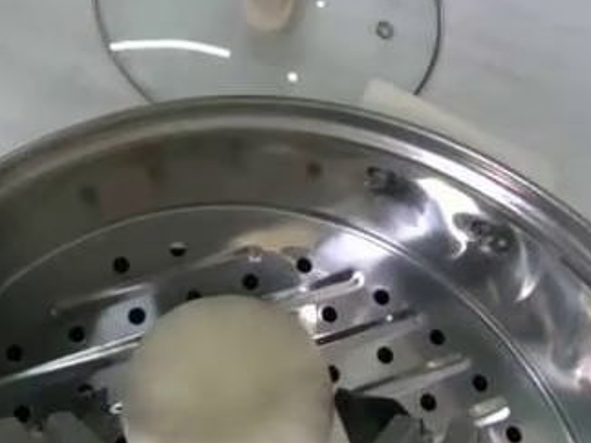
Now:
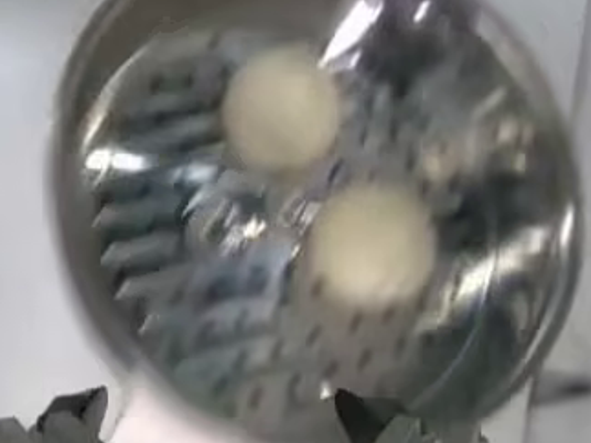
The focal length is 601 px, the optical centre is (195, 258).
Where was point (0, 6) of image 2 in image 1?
out of view
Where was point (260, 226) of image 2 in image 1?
out of view
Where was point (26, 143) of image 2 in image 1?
out of view
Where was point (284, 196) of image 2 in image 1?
out of view
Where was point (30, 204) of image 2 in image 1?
out of view
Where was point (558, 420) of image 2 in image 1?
out of view
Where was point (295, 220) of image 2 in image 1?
out of view
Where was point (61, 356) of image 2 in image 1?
out of view
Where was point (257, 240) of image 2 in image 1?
out of view
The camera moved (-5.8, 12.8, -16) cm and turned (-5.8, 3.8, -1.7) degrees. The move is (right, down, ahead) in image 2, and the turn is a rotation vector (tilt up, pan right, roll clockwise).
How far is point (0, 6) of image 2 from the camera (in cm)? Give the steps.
In image 1: out of view, so can't triangulate
Depth ~ 54.4 cm
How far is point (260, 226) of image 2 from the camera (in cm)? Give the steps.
In image 1: out of view, so can't triangulate
Depth ~ 38.0 cm
